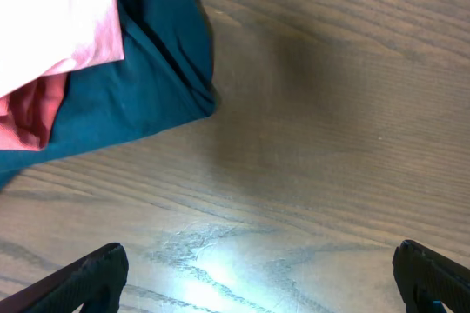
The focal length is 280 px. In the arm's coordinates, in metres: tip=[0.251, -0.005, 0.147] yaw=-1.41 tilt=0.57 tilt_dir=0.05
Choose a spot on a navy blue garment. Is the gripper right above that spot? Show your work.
Navy blue garment: at (140, 95)
Going straight down, the gripper lands at: (247, 214)
Offset right in the image ≈ -0.081 m
Offset up in the image ≈ 0.091 m
Image right, in the arm's axes = (cos(yaw), sin(yaw)) = (cos(-1.41), sin(-1.41)) = (0.160, -0.987)
Image up, in the arm's axes = (-sin(yaw), cos(yaw)) = (0.987, 0.160)
Move = offset right · image right + offset up · image up = -0.081 · (0.160, -0.987) + 0.091 · (0.987, 0.160) = (0.077, 0.095) m
Target = tip + move = (0.251, -0.005) + (0.077, 0.095) = (0.328, 0.090) m
Length of the move = √(0.077² + 0.095²) = 0.122 m
Lined up (within 0.02 m)? 0.122 ≥ 0.02, so no
